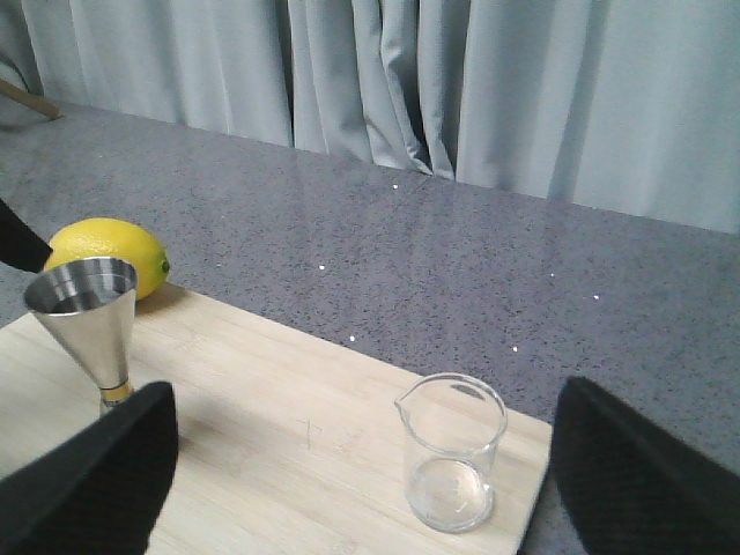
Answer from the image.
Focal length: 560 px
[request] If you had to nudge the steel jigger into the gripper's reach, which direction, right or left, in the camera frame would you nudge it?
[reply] right
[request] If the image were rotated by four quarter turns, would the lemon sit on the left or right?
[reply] left
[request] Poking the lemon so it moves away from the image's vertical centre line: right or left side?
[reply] right
